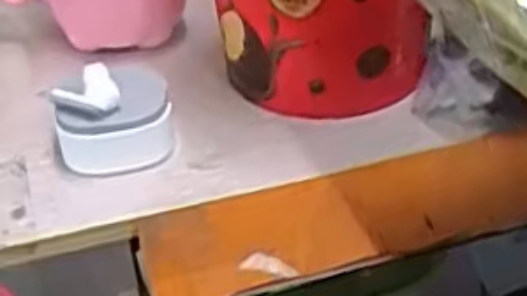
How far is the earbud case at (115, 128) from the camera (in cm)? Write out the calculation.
Edge pixels: (52, 121), (173, 121)
Real size ≈ 5.6 cm
Apparent size = 173 − 52 = 121 px
Focal length ≈ 1000 px
Depth = focal length × real size ÷ apparent size = 1000 × 5.6 ÷ 121 = 46.3 cm
